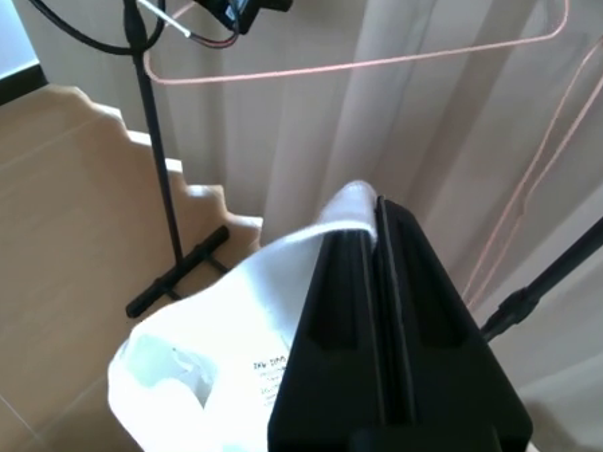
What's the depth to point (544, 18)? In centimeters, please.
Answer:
51.9 cm
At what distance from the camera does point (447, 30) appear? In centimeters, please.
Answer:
66.0 cm
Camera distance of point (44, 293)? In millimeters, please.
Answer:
1333 mm
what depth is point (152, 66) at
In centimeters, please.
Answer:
122.7 cm
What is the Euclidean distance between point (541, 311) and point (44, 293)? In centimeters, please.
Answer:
134.5 cm
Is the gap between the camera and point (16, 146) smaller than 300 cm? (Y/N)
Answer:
Y
